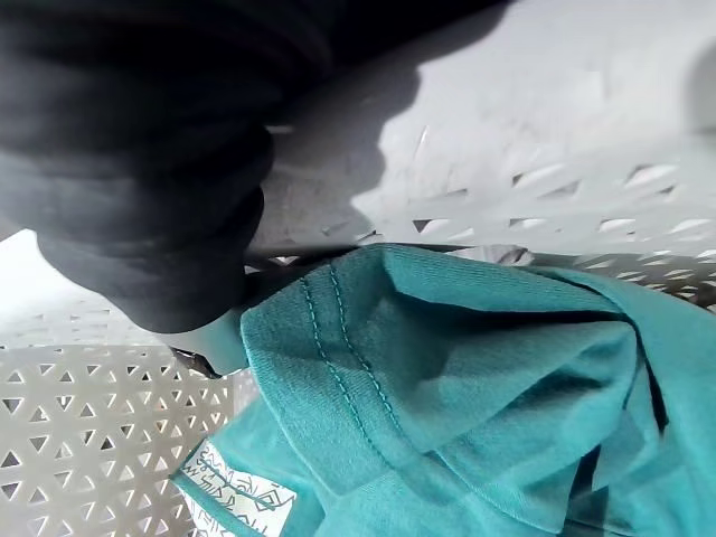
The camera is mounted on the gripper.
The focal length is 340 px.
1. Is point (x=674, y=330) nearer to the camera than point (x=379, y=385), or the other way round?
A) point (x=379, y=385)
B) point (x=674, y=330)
A)
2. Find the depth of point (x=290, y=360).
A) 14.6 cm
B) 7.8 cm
B)
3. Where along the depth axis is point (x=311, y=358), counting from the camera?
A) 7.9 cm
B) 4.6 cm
A)
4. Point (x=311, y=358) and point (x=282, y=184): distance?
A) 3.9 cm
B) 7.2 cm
A)
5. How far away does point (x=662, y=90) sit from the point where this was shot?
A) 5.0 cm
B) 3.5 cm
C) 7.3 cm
A)
